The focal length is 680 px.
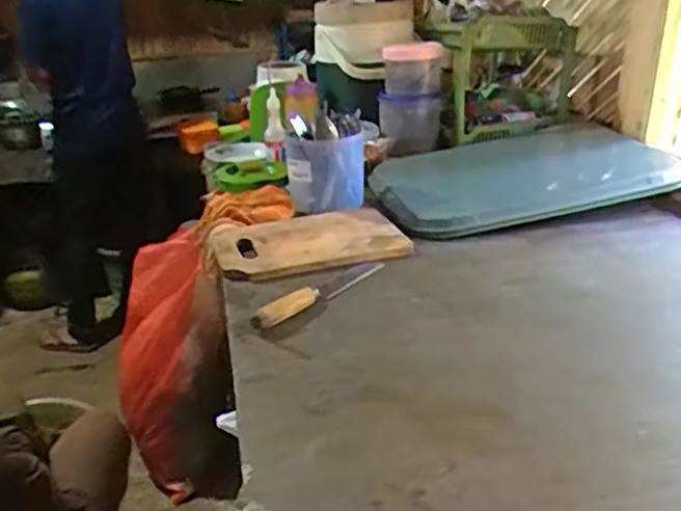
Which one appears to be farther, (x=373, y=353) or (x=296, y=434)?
(x=373, y=353)

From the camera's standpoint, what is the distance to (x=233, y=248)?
1.112m

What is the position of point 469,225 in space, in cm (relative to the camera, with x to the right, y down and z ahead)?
(22.2, -5.1, 116.4)

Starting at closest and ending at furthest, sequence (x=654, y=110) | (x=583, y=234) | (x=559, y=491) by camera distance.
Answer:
(x=559, y=491) → (x=583, y=234) → (x=654, y=110)

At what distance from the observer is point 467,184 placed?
1.343 meters

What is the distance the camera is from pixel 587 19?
5.229ft

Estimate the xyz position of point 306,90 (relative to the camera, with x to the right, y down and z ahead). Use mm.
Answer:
(-74, -361, 1488)

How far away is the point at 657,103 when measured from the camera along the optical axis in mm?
1328

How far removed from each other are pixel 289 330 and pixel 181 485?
53.07 inches

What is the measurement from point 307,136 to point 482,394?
2.016ft

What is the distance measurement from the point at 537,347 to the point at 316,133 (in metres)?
0.573

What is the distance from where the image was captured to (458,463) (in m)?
0.625

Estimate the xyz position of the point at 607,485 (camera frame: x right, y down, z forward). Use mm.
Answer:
(232, 200, 589)

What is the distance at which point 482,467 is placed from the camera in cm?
62.4

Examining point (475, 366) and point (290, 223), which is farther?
point (290, 223)

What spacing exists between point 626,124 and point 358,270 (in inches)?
29.49

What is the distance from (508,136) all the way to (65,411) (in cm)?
152.7

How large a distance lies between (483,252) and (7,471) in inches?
39.70

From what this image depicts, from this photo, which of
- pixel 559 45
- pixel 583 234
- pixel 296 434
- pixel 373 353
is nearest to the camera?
pixel 296 434

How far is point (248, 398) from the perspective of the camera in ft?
2.397

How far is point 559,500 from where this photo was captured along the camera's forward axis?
58.4 cm

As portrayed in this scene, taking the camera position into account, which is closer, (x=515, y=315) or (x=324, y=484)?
(x=324, y=484)

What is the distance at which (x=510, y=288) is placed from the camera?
0.978 m
